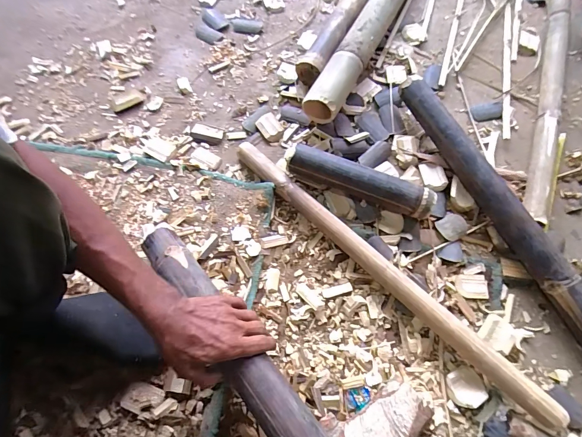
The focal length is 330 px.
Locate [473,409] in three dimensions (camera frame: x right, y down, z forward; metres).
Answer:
(0.274, 0.287, 0.501)

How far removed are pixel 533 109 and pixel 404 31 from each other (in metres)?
0.330

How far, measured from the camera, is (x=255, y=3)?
0.804 meters

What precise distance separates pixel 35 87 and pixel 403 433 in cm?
91.4

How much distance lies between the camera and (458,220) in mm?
606

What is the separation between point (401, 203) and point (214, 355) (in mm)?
379

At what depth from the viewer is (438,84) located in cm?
72.7

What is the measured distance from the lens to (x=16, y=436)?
1.543 feet

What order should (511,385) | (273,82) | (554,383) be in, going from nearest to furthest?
1. (511,385)
2. (554,383)
3. (273,82)

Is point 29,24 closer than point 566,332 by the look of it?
No

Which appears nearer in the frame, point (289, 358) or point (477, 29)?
point (289, 358)

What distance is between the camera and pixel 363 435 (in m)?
0.449

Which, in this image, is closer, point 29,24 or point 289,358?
point 289,358

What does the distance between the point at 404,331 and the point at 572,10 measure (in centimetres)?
85.8

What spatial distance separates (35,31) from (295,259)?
2.573 ft

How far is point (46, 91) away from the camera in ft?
2.277

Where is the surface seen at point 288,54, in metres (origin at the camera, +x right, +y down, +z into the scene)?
(-0.005, -0.369, 0.753)

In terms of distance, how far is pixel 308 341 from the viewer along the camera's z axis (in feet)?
1.761

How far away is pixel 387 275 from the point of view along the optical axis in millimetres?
532

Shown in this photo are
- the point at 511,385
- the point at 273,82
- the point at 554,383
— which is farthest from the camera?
the point at 273,82

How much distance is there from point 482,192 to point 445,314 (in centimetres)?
23.3

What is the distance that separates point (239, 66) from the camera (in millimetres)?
734

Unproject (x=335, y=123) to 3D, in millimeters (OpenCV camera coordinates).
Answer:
(91, -193, 679)
